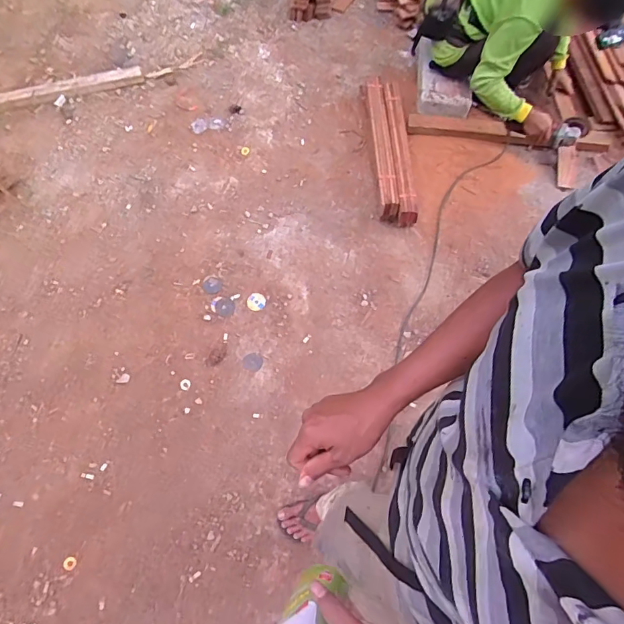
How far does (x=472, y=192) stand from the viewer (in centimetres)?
185.4

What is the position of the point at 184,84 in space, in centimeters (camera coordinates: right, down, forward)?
(-57.8, -103.2, 206.7)

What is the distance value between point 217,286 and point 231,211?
338 millimetres

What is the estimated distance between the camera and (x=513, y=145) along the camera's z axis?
6.363 feet

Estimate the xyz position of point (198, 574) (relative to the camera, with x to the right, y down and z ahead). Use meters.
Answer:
(-0.326, 0.758, 1.313)

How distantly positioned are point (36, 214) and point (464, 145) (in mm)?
1754

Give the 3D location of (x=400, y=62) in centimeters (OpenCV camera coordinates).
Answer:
(41.7, -118.2, 215.1)

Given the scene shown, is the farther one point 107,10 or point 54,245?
point 107,10

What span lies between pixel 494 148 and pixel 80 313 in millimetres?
1766

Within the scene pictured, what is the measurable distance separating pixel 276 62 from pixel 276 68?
36mm

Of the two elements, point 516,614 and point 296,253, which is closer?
point 516,614

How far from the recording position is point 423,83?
76.41 inches

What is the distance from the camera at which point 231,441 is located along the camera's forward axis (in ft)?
4.784

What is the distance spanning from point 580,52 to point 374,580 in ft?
7.613

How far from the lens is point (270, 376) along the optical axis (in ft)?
5.038

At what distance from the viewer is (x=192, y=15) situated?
2.273 metres

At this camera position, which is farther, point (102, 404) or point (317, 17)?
point (317, 17)

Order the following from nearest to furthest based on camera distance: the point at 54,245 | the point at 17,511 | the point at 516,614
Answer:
1. the point at 516,614
2. the point at 17,511
3. the point at 54,245

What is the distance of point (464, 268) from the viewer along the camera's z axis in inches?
66.59

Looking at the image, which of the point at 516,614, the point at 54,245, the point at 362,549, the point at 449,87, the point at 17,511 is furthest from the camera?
the point at 449,87

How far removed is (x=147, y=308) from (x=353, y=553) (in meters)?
1.167

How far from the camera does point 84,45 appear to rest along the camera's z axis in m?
2.180

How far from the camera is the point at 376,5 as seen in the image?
7.622 ft
